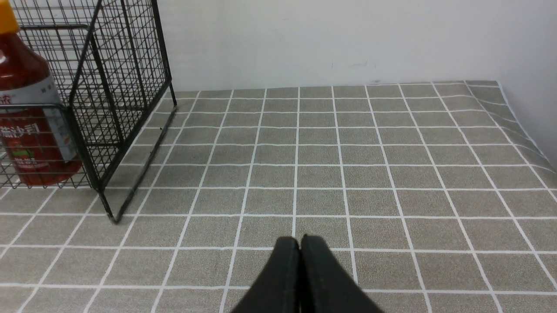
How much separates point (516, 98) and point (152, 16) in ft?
1.752

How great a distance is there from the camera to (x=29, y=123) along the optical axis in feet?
1.044

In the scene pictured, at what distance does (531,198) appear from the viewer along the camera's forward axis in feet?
1.210

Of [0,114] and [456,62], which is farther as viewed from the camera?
[456,62]

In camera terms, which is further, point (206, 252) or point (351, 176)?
point (351, 176)

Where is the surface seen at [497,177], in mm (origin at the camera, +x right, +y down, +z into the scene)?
(210, 14, 395)

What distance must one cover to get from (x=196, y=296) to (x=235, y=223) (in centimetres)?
7.8

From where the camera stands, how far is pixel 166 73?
507 mm

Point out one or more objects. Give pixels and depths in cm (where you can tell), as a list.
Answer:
- side wall (541,110): 61.7 cm
- rack (117,86)

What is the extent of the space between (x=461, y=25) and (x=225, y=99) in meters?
0.339

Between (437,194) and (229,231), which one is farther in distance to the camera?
(437,194)

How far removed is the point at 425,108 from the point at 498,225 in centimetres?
21.6

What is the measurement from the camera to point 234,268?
308mm

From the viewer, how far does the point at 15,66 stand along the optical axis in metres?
0.299

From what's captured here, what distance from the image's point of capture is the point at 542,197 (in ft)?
1.209

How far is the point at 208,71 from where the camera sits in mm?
568

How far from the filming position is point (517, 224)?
341 millimetres

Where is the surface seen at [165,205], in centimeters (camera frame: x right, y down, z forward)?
(-11.5, 3.9, 37.3)
